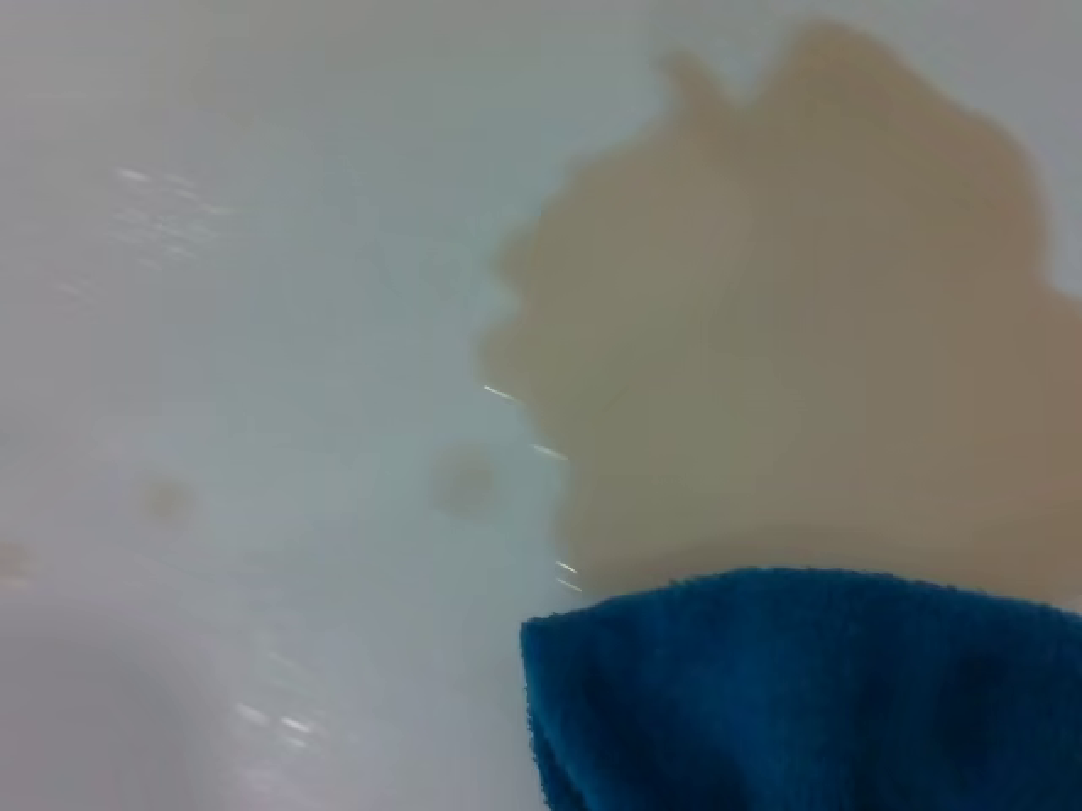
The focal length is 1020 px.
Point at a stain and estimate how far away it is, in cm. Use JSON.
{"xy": [790, 345], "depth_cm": 21.3}
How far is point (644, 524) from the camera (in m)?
0.204
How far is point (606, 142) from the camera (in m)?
0.228
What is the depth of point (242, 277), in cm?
22.5
